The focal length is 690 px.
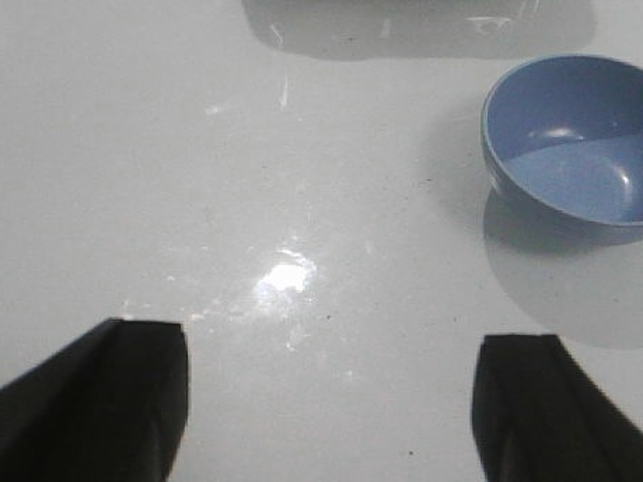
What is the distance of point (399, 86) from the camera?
500 mm

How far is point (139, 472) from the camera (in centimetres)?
8.8

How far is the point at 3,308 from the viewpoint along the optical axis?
15.77 inches

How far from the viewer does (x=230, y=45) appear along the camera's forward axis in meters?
0.53

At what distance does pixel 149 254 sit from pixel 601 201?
28.5 centimetres

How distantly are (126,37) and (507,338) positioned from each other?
0.49 metres

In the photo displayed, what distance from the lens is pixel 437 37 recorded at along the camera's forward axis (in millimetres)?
529

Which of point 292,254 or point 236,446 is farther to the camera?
point 292,254

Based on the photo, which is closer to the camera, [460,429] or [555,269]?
[460,429]

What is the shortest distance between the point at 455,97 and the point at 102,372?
16.99 inches

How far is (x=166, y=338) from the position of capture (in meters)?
0.11

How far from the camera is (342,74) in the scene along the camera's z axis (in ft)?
1.66

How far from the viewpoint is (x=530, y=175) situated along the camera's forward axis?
44.7 cm

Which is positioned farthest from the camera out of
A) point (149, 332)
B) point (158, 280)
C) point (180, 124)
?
point (180, 124)

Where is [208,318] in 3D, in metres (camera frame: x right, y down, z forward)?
(-0.064, 0.044, 0.395)

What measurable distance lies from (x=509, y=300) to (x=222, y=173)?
200 millimetres

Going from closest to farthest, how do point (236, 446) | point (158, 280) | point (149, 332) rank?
point (149, 332) → point (236, 446) → point (158, 280)

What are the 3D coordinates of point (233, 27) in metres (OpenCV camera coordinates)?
(-0.069, -0.168, 0.537)

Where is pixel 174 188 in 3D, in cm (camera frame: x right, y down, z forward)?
(-9.5, -3.4, 44.8)

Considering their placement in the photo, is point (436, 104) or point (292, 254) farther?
point (436, 104)

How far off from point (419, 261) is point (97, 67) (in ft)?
0.93

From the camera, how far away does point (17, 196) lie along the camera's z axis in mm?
445

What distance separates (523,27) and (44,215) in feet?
1.24
